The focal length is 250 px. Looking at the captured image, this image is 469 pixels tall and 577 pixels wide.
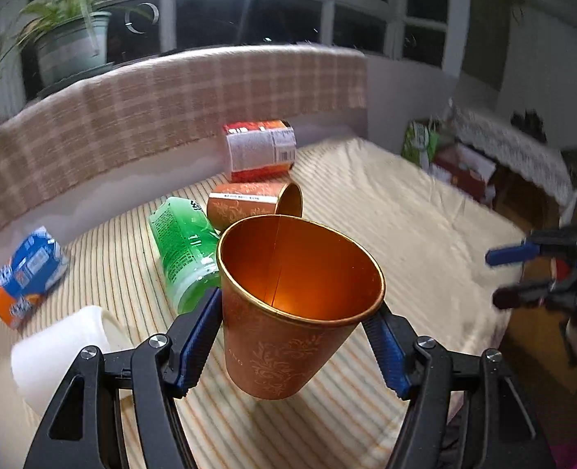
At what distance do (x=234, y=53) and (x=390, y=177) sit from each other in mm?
304

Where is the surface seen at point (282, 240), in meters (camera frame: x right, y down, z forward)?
(-0.003, 0.003, 0.134)

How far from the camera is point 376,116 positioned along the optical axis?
57.9 centimetres

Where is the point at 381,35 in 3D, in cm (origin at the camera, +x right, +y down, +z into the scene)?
(67.2, -142.5, 130.3)

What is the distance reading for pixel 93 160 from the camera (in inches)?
9.76

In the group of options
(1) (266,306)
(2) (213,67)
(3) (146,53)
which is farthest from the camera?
(3) (146,53)

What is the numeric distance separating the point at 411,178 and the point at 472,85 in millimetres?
843

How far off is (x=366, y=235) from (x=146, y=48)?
1.057m

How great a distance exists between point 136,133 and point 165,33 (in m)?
0.809

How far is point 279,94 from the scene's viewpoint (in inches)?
14.67

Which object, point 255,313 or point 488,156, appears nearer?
point 255,313

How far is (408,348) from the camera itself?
2.82 inches

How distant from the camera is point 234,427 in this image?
0.442ft

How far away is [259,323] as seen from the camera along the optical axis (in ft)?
0.259

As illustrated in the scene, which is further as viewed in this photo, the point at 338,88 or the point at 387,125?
the point at 387,125

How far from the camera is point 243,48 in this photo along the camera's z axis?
29.8cm

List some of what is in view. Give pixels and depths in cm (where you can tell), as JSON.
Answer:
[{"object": "striped tablecloth", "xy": [390, 229], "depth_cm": 28.9}, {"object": "white roll", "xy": [58, 357]}, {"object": "red-and-white can", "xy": [259, 150], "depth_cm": 31.6}, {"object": "blue-orange packet", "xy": [26, 277]}, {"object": "orange patterned cup", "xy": [288, 333], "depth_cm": 7.7}, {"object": "green bottle", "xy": [184, 250], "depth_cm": 17.7}]

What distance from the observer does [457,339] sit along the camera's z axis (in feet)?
0.591
